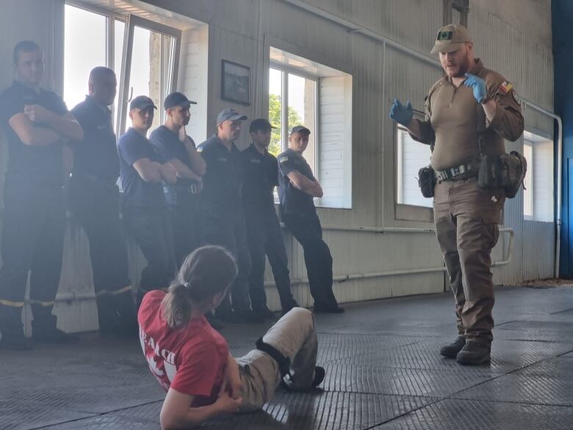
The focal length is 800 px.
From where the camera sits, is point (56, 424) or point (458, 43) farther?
point (458, 43)

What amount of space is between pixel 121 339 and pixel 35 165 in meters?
1.27

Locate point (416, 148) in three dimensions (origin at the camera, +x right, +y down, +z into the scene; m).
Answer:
(1.74, -0.89, 10.66)

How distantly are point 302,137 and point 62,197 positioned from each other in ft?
9.34

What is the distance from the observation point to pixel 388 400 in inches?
127

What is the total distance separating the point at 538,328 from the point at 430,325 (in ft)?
2.70

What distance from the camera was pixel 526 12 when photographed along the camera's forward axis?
14281 mm

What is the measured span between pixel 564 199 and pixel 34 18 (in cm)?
1170

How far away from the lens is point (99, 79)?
5.28 metres

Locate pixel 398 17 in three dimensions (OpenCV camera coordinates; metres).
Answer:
(1.41, -2.49, 10.05)

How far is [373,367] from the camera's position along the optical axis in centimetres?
415

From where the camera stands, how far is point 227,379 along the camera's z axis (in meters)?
2.60

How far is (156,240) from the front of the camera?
5.48 metres

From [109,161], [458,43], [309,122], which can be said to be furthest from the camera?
[309,122]

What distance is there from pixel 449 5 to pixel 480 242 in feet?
25.7

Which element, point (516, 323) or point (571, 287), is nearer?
point (516, 323)

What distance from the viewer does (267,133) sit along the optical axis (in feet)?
22.4

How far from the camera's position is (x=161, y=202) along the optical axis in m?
5.58

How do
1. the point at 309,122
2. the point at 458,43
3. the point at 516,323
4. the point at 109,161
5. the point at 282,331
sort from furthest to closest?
1. the point at 309,122
2. the point at 516,323
3. the point at 109,161
4. the point at 458,43
5. the point at 282,331

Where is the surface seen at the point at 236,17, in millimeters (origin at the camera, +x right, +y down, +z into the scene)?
(-459, -1829, 7363)

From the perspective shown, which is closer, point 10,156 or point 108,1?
point 10,156

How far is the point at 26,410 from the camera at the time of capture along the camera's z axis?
304 centimetres

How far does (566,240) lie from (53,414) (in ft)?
44.2
